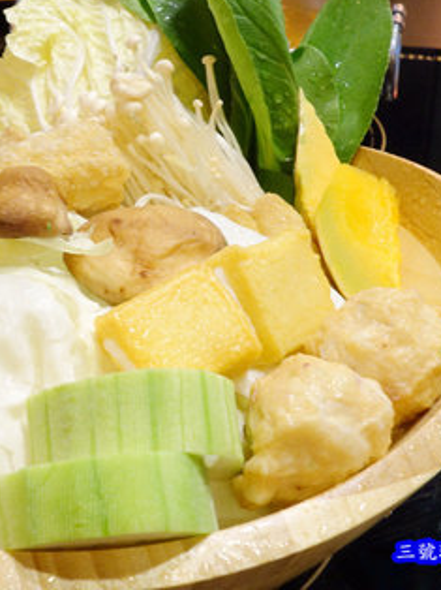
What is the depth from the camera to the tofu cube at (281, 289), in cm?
41.9
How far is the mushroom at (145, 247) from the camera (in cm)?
42.8
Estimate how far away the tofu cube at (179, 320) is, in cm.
40.8
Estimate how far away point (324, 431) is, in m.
0.355
